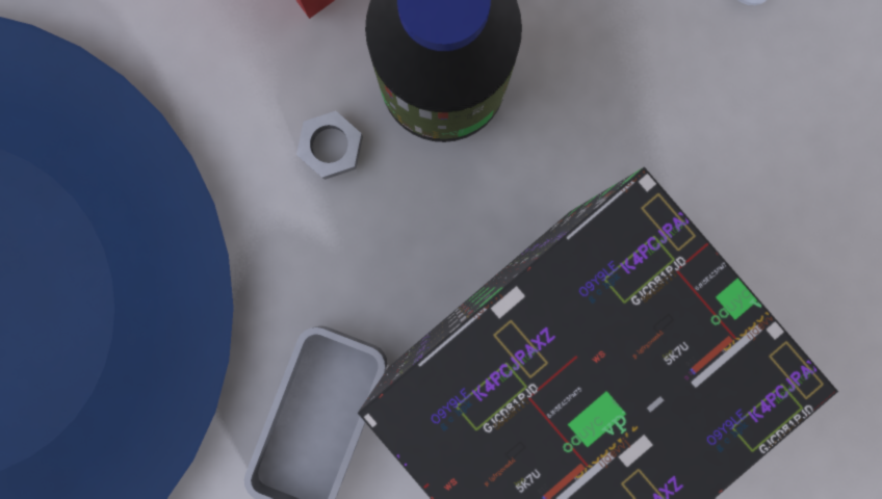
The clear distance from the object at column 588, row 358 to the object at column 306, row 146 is 76 millimeters.
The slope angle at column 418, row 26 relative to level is 1°.
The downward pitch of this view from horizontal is 88°.
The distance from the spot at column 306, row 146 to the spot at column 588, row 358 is 246 millimeters.
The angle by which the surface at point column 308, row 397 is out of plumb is 90°.
